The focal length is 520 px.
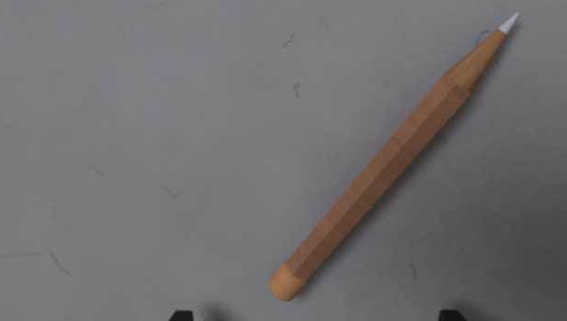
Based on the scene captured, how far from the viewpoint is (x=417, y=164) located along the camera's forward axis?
0.140 meters

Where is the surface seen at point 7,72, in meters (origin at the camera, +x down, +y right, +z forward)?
(-0.022, -0.068, 0.126)

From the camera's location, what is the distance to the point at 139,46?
0.124 m

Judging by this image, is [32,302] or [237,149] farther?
[32,302]

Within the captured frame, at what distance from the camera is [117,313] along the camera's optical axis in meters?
0.164

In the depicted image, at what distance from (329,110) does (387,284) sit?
0.061 m

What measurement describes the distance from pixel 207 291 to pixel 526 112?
0.104 m

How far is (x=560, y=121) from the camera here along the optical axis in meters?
0.135

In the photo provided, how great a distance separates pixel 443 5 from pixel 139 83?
7.5cm

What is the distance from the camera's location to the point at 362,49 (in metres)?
0.125

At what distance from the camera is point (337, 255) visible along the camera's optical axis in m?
0.154

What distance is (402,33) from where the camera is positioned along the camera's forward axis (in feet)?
0.405

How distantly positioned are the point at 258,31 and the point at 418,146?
4.8 cm

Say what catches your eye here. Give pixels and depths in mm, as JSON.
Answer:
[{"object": "pencil", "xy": [387, 164], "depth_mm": 131}]

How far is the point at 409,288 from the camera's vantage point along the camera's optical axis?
16.1 centimetres

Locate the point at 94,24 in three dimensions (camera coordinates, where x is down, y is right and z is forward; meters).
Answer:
(-0.032, -0.045, 0.121)
